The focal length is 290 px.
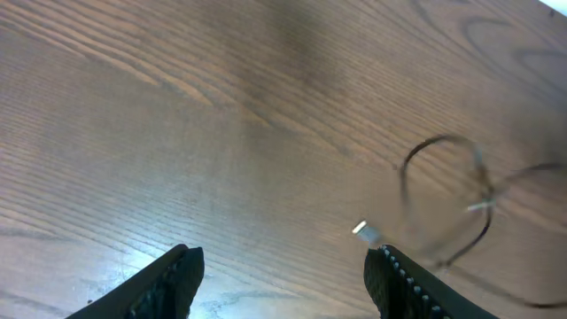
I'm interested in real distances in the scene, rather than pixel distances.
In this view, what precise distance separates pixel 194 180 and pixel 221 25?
0.603ft

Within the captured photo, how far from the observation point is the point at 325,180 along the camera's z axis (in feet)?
1.173

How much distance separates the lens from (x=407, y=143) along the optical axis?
0.387 metres

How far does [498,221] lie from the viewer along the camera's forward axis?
1.368 ft

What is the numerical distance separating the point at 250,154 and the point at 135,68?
157 mm

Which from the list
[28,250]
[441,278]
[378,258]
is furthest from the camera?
[441,278]

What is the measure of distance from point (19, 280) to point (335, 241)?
332 mm

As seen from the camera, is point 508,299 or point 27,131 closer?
point 27,131

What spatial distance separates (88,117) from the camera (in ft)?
0.984

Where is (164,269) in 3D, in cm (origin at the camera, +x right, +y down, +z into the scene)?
(-3.2, 2.9, 7.5)

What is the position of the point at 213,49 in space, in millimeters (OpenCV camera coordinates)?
(-85, -128, 333)

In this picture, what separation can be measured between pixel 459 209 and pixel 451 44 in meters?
0.237

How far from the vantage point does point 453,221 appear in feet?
1.308

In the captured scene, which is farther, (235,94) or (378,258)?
(235,94)

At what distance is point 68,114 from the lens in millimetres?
296

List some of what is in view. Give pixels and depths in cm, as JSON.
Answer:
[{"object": "plug", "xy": [365, 232], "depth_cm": 36.7}]

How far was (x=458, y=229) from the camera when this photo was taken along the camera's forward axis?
1.313 ft

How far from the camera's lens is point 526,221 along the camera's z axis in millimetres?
429
